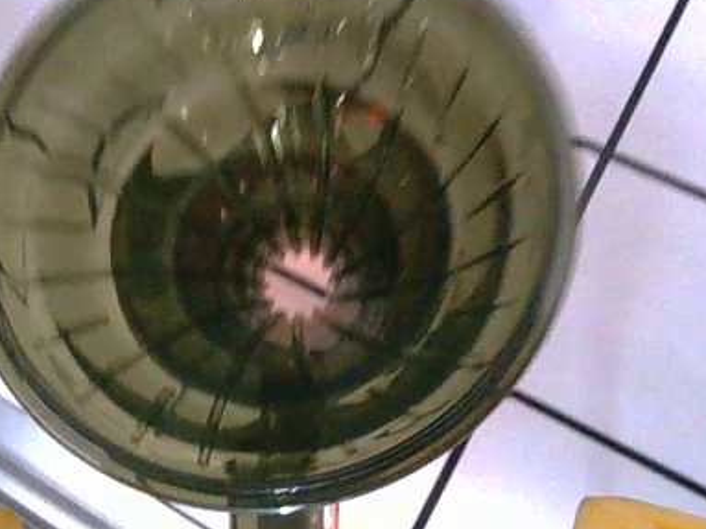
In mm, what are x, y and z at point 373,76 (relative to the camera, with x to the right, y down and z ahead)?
(4, -39, 153)

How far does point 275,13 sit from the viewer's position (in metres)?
0.146

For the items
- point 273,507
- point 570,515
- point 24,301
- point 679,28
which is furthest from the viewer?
point 679,28

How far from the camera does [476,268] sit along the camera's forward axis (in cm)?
13.9

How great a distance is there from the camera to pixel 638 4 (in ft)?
1.007

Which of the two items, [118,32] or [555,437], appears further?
[555,437]

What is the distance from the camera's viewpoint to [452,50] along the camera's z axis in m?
0.138

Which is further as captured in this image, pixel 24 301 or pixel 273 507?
pixel 24 301

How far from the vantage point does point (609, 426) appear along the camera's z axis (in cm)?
26.9

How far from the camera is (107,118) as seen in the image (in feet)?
0.482

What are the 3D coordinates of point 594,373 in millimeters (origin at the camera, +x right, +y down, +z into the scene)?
(87, 40, 273)

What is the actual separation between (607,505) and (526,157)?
0.062 m

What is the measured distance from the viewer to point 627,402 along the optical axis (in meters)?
0.271

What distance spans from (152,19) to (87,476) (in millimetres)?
195

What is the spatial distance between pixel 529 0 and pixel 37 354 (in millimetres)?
257

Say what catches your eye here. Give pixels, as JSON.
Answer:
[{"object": "green dripper", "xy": [266, 249]}]

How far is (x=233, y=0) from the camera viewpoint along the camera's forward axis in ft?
0.468

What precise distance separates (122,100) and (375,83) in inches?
2.08
